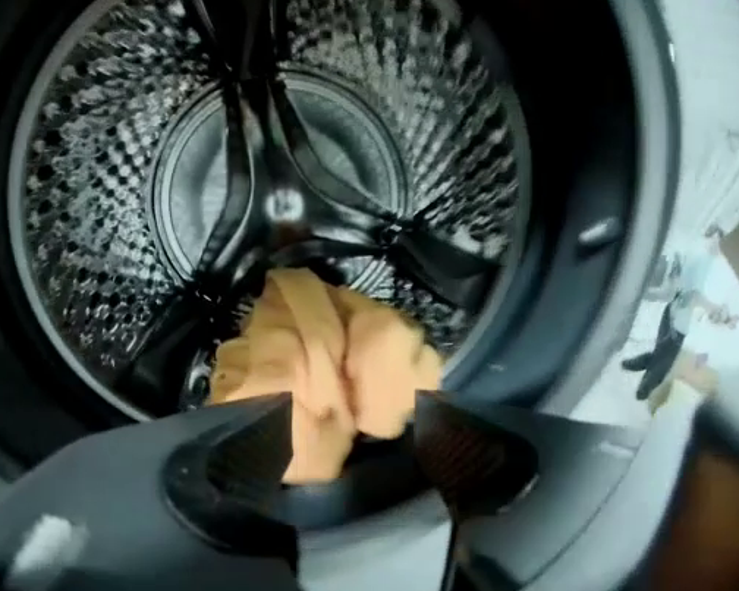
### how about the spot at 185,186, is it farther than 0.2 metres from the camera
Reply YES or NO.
YES.

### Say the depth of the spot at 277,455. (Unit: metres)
About 0.07 metres.

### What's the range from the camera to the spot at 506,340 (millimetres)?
About 160 millimetres.

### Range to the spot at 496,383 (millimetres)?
About 159 millimetres.

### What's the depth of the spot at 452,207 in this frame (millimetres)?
About 327 millimetres.

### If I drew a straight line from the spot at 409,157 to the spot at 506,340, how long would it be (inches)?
About 15 inches.

